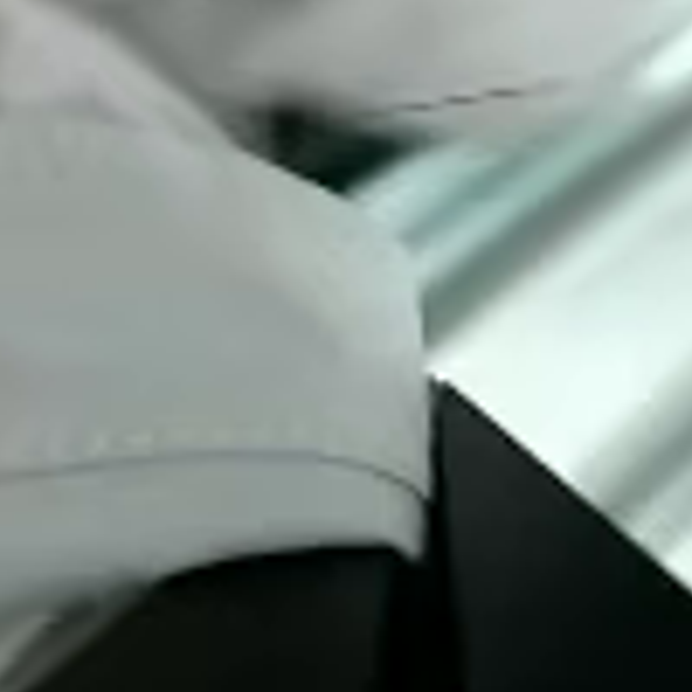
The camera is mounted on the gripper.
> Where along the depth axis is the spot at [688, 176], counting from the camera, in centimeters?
42.7 cm
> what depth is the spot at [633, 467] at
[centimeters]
43.5 cm
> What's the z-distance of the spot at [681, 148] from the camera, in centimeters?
42.4 cm
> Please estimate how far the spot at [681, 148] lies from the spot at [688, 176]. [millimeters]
8 mm
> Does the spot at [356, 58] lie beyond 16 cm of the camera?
yes
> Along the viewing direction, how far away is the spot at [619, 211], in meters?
0.412 m
